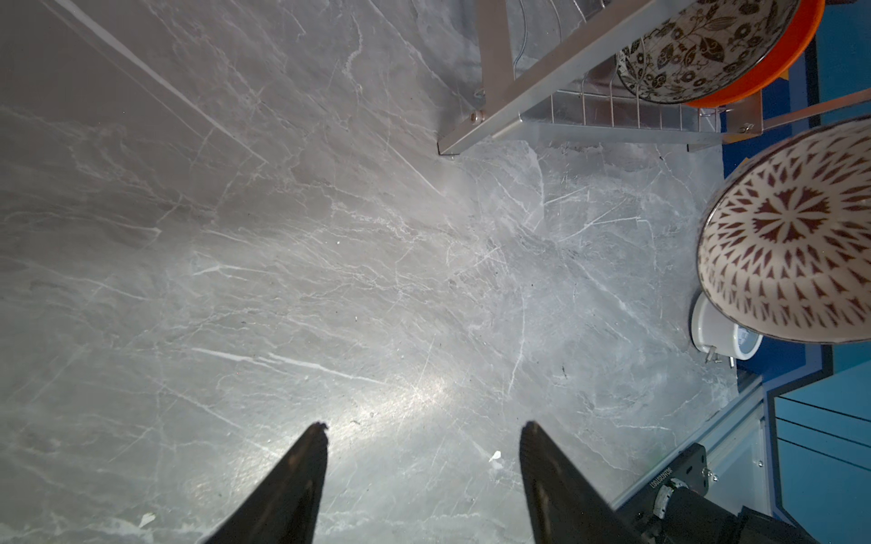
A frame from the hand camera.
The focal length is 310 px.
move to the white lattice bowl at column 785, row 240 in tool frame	8.9 inches right, then 0.6 inches up, then 4.6 inches forward
